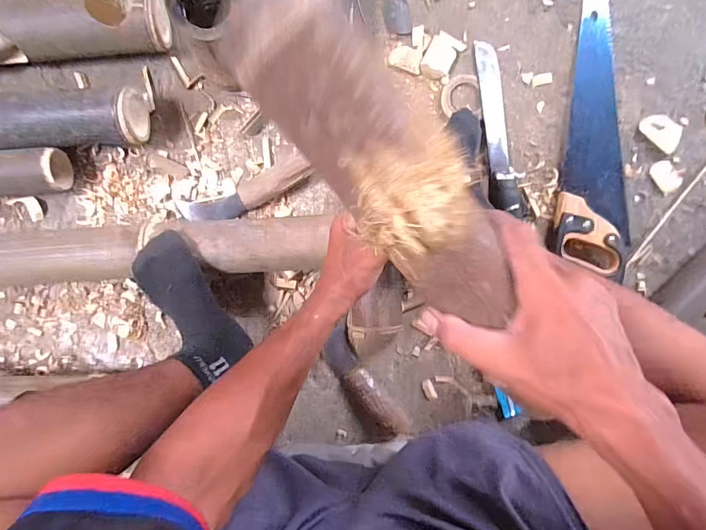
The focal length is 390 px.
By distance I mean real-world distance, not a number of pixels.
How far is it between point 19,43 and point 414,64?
598mm

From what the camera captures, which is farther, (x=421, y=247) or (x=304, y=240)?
(x=304, y=240)

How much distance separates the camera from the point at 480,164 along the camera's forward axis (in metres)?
0.644

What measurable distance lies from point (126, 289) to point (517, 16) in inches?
30.40

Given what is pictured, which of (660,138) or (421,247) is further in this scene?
(660,138)

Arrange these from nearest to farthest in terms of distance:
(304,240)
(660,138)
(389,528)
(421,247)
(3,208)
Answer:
(421,247) < (389,528) < (304,240) < (3,208) < (660,138)

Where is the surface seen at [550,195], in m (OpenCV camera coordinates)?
(0.321, -0.113, 0.667)

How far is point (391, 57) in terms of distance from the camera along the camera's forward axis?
0.643 meters

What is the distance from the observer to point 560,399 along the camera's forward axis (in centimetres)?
24.8

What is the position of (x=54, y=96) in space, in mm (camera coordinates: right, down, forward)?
(-410, -230, 523)

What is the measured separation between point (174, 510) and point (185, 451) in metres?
0.042

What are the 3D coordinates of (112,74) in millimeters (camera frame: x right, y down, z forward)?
(-384, -303, 613)

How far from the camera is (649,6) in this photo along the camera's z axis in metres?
0.681

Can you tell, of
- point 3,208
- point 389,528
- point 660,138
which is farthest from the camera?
point 660,138

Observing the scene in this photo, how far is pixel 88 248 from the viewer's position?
20.75 inches

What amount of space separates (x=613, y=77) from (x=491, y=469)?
2.096 feet

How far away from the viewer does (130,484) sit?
261 millimetres

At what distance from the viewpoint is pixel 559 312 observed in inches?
9.61

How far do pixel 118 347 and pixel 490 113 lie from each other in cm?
71.1

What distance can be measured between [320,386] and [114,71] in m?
0.600

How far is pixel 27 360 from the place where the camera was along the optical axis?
602mm

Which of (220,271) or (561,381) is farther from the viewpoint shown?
(220,271)

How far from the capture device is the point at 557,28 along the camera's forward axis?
674 millimetres
